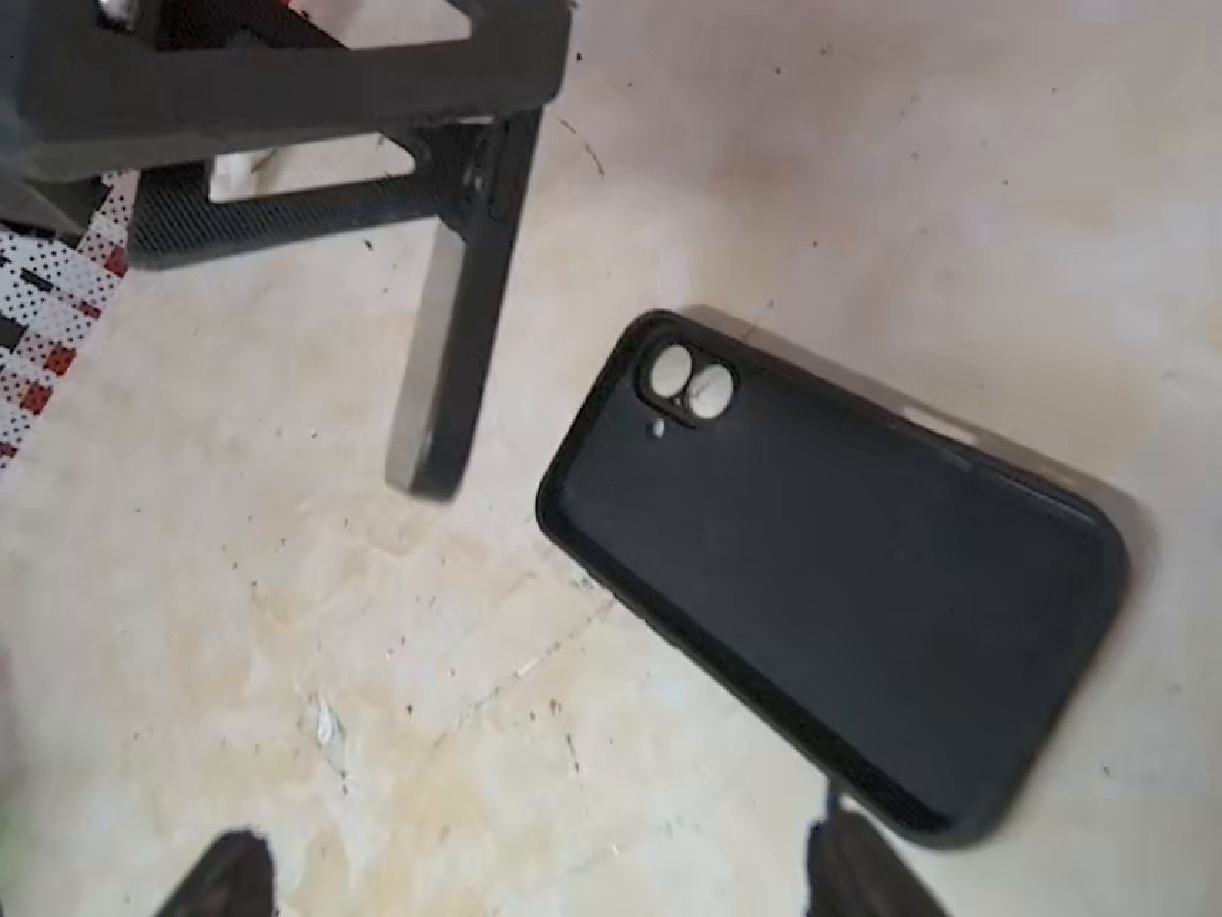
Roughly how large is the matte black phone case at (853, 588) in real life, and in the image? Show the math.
Real size: about 15.3 cm
Edge pixels: (569, 431), (1063, 705)
Apparent size = sqrt((1063 - 569)^2 + (705 - 431)^2) = 565 px
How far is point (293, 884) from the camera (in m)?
0.30
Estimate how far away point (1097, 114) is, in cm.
23.8
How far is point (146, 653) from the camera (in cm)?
41.9
